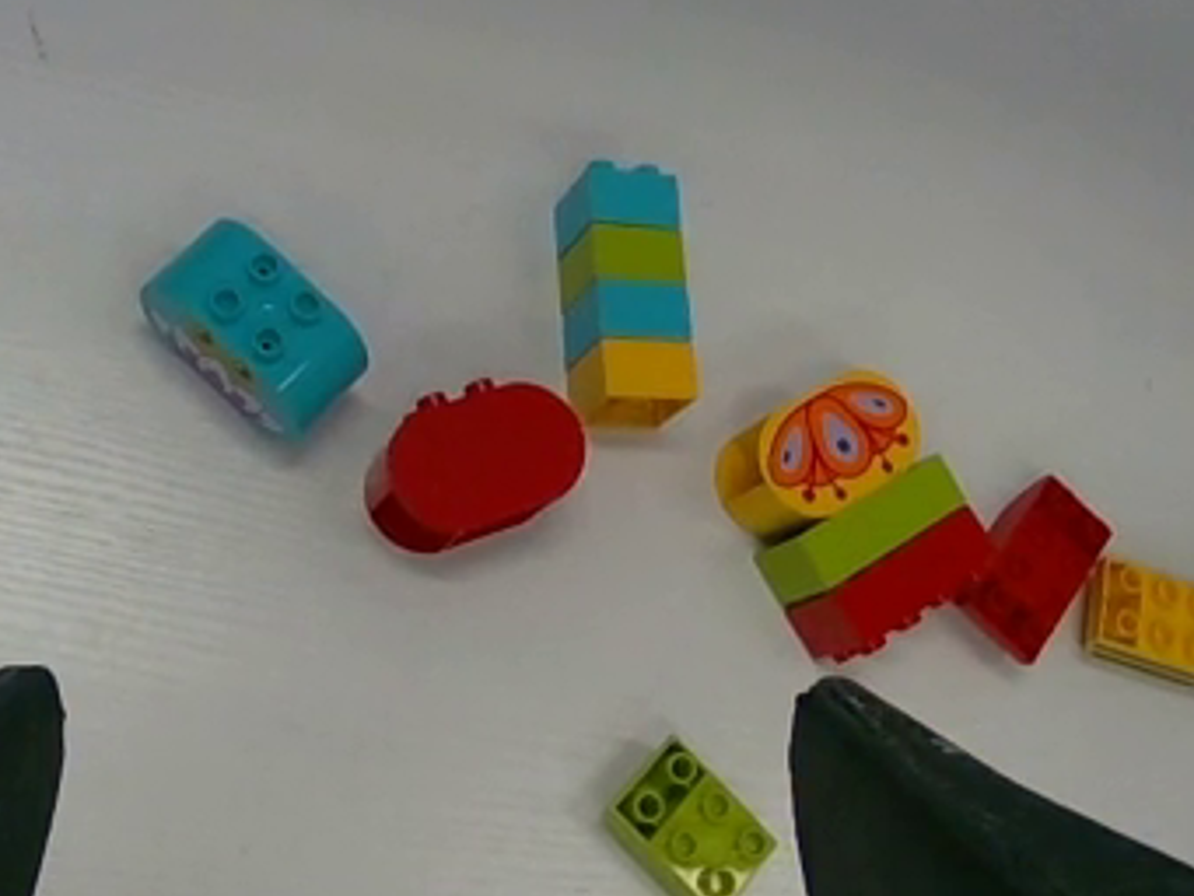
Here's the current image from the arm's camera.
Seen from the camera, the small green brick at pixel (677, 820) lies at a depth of 41 cm.
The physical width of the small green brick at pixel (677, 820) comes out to 5 cm.
